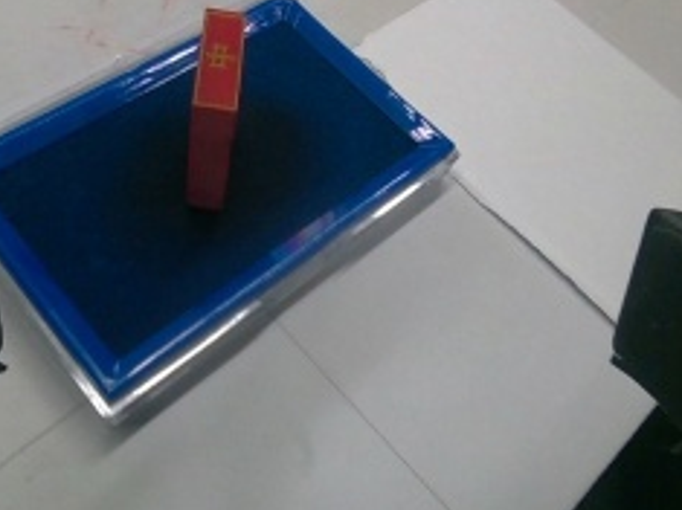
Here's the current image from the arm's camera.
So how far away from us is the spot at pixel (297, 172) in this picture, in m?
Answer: Around 0.192 m.
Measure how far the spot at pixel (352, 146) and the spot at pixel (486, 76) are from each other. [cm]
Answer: approx 8.0 cm
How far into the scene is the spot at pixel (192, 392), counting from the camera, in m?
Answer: It's roughly 0.166 m from the lens.
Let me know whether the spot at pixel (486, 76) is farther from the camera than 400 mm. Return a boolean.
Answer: False
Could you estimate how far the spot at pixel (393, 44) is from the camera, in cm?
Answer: Maybe 24.9 cm.
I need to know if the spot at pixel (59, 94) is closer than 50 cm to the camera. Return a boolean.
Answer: True
